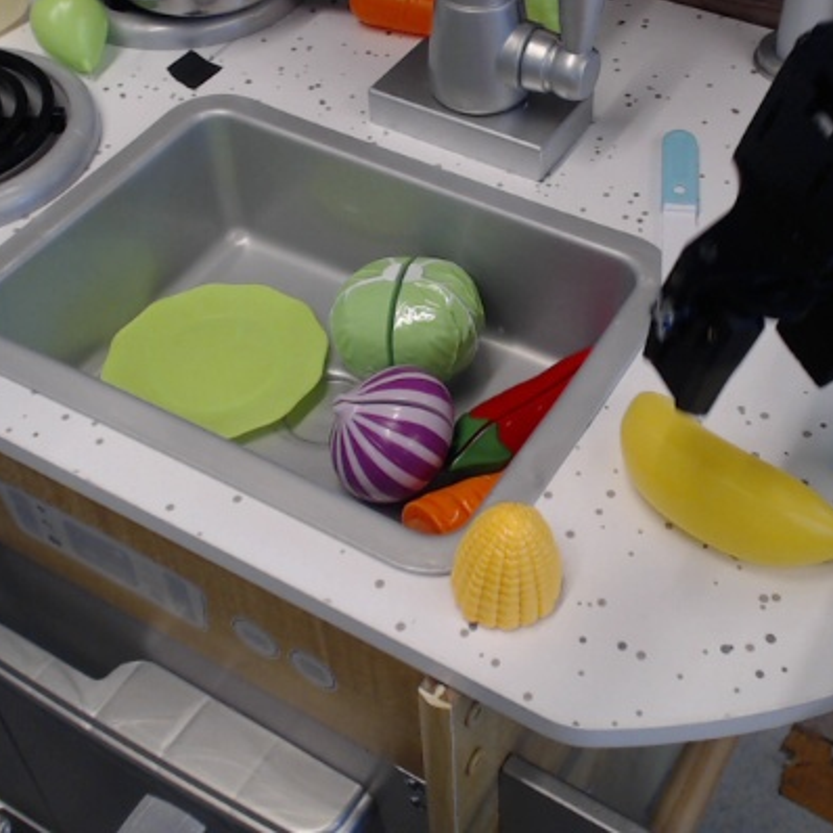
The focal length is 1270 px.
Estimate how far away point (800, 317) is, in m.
0.408
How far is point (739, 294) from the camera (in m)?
0.340
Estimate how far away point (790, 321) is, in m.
0.413
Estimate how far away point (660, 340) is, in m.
0.376
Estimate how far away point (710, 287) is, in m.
0.339
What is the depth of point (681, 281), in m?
0.337
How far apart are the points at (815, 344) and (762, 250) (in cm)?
8.0
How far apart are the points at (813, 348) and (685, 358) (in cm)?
5.8
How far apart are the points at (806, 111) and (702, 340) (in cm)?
6.6
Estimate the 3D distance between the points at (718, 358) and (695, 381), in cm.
1.4
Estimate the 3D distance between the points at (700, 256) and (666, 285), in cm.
3.1
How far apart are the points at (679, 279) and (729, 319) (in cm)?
2.1
